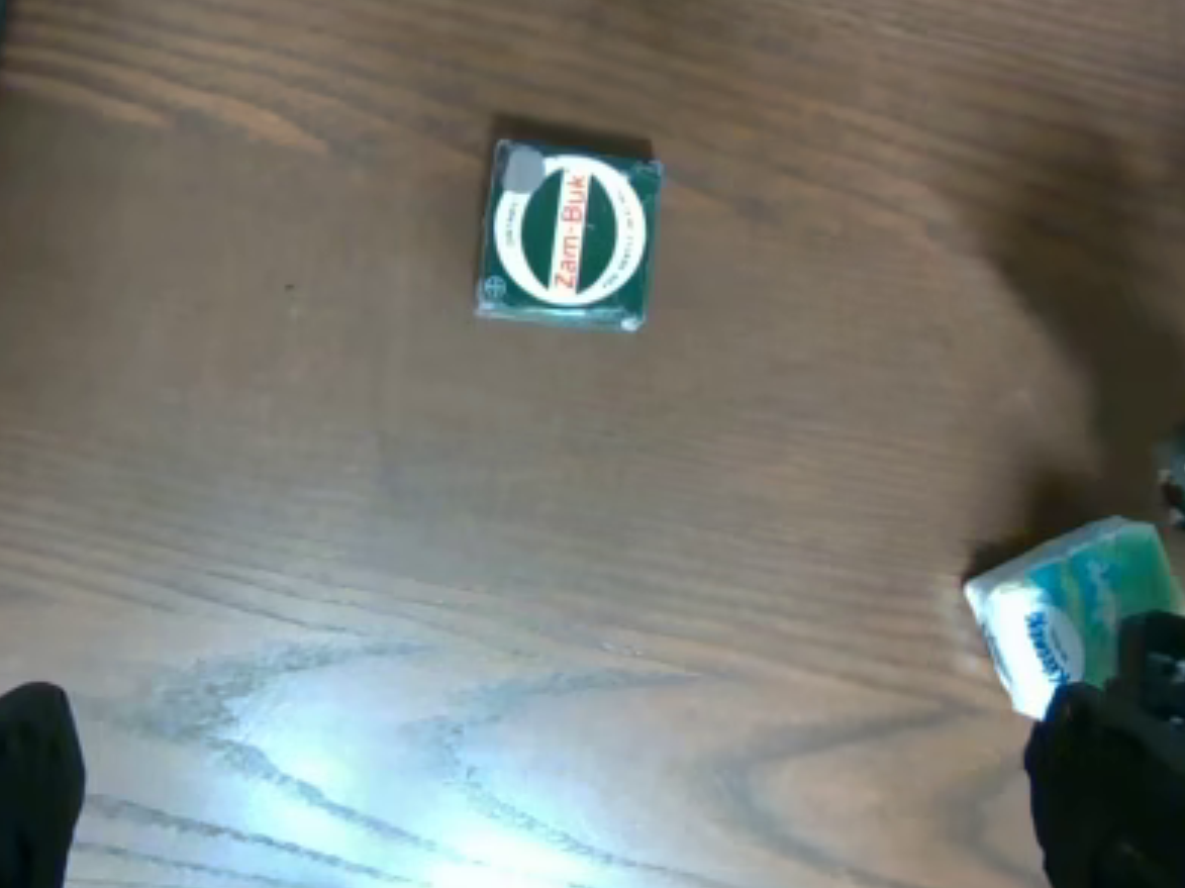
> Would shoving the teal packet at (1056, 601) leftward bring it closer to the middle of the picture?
yes
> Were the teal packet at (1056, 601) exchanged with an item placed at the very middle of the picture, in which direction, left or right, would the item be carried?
right
